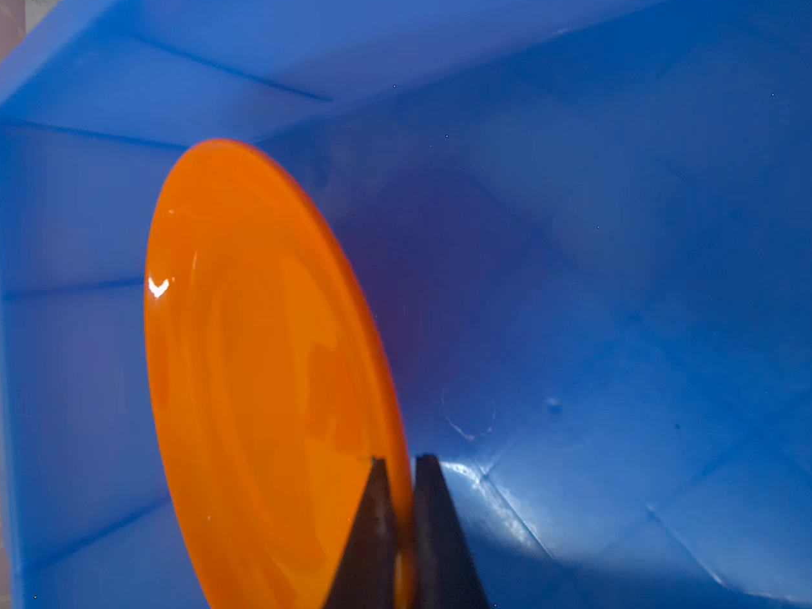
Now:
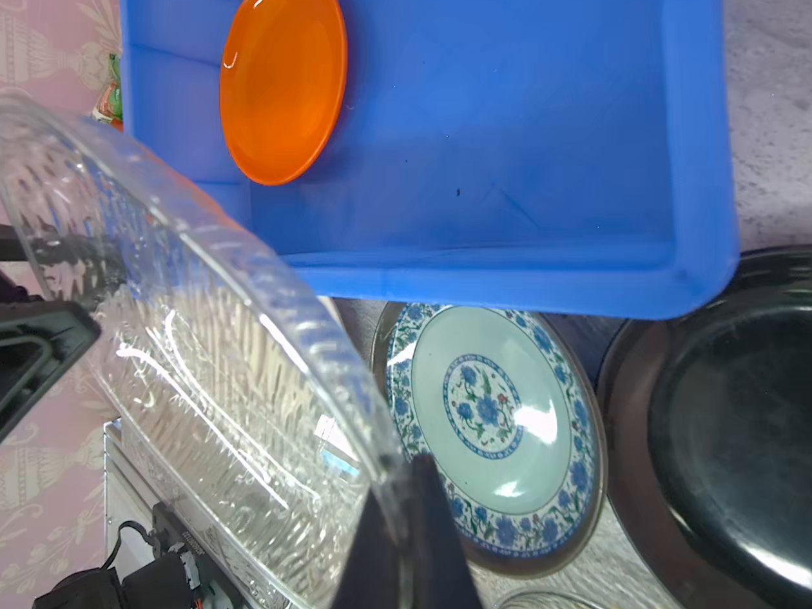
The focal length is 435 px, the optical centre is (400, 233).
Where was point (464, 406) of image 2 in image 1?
out of view
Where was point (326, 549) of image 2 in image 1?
out of view
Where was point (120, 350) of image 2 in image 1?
out of view
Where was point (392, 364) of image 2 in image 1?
out of view
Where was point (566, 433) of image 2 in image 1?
out of view
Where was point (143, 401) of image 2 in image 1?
out of view
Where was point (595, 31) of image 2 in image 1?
out of view
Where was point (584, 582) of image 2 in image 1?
out of view
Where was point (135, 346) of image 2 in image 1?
out of view
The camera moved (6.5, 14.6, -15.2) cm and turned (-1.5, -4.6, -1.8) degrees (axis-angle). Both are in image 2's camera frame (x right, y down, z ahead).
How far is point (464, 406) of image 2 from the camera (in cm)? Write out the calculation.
Match in image 1: out of view, so can't triangulate
Depth ≈ 25.7 cm
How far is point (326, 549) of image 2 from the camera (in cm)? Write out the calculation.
Match in image 1: out of view, so can't triangulate
Depth ≈ 13.4 cm
